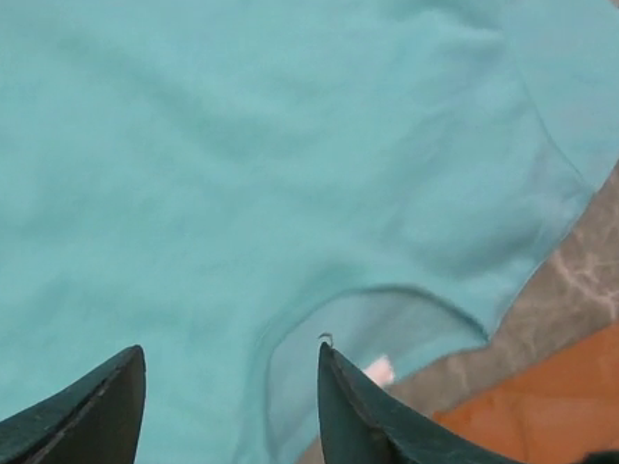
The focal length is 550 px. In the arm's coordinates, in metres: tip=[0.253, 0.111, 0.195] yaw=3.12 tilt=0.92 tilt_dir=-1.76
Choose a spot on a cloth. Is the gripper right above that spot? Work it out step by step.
Cloth: at (214, 167)
Spot straight below the gripper: (177, 330)
Offset right in the picture ≈ 0.022 m
Offset up in the picture ≈ 0.100 m
Picture right, in the arm's axes = (cos(yaw), sin(yaw)) = (cos(3.12), sin(3.12)) = (-1.000, 0.022)
Picture up, in the arm's axes = (-sin(yaw), cos(yaw)) = (-0.022, -1.000)
Move = offset right · picture right + offset up · picture up = 0.022 · (-1.000, 0.022) + 0.100 · (-0.022, -1.000) = (-0.024, -0.100) m
Goal = tip + move = (0.253, 0.111) + (-0.024, -0.100) = (0.229, 0.011) m
Distance to move = √((-0.024)² + (-0.100)²) = 0.103 m
Lined up (within 0.02 m)? 0.103 ≥ 0.02, so no
